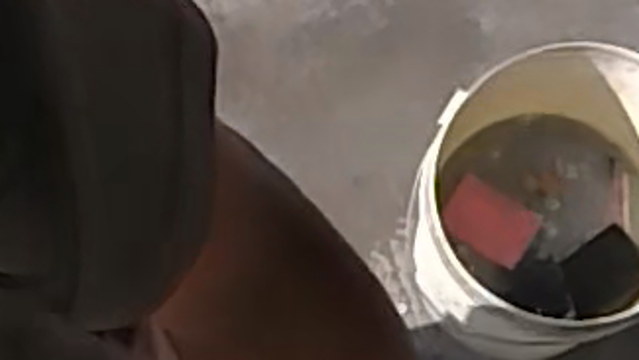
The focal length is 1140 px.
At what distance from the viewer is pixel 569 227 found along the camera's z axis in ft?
4.214

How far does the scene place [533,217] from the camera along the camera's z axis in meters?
1.290

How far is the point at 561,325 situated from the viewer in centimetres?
108.7

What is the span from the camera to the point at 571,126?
1.299 metres

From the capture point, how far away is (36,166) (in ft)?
0.942

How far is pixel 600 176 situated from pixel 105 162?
41.31 inches

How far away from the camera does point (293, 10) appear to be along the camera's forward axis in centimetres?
149.7

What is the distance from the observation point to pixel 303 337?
1.308 feet

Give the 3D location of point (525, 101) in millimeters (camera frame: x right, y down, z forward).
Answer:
(233, -89, 1294)

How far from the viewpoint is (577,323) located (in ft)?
3.529

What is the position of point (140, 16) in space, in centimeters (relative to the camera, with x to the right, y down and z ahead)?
(-5.1, -4.7, 32.4)

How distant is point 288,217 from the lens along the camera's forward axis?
0.408 meters

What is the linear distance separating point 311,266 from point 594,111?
37.24 inches

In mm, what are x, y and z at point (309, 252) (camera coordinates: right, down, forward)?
(-4, 26, 406)

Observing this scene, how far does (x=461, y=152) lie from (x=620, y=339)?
33.6cm
